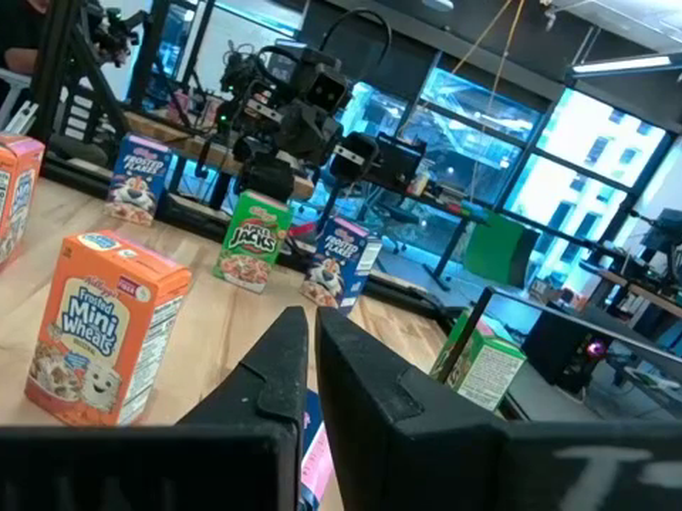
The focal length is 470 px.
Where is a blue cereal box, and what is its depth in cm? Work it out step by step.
Location: (144, 158)
Endpoints: (128, 221), (148, 140)
Size in the image = sqrt((148 - 128)**2 + (221 - 140)**2) = 83 px
True size ~ 12.3 cm
Depth = focal length * true size / size in the image = 470 * 12.3 / 83 = 69.7 cm
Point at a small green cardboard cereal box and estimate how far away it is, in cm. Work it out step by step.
Location: (260, 220)
Endpoints: (237, 284), (269, 197)
Size in the image = sqrt((269 - 237)**2 + (284 - 197)**2) = 93 px
True size ~ 12.4 cm
Depth = focal length * true size / size in the image = 470 * 12.4 / 93 = 62.7 cm
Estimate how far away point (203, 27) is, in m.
3.98
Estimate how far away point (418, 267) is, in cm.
494.2
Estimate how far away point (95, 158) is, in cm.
82.3
